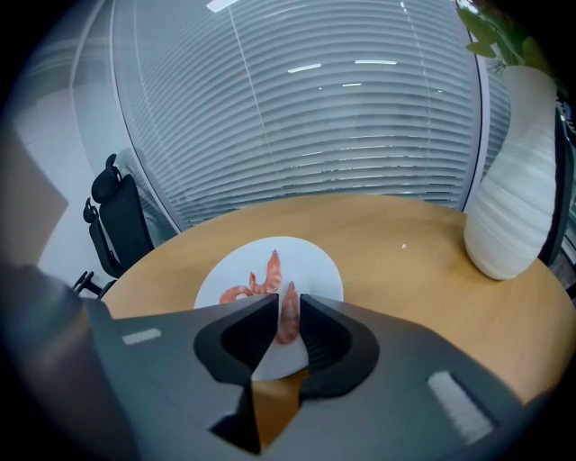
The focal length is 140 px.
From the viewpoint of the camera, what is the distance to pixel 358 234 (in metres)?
0.164

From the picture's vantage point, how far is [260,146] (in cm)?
27.7

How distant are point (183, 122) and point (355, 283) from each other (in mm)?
511

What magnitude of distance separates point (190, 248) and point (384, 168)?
1.436 ft

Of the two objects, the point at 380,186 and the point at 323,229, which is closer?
the point at 323,229

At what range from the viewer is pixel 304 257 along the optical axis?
14.4 cm

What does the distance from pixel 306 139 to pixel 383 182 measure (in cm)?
19.5

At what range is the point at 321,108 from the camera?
20.5 cm

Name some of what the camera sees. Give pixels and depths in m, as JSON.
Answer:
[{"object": "plate", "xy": [318, 269], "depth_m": 0.128}]

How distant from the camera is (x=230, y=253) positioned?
17.7 centimetres

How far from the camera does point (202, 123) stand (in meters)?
0.259

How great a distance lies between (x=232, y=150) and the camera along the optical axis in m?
0.295

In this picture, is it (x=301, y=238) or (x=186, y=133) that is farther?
(x=186, y=133)

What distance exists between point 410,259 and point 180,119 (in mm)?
560

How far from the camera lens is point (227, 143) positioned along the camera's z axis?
28.5 centimetres

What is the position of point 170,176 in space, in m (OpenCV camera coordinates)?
(-0.433, -0.186, 0.385)

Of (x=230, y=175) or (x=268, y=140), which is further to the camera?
(x=230, y=175)

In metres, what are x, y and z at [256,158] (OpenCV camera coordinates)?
(-0.079, -0.166, 0.297)
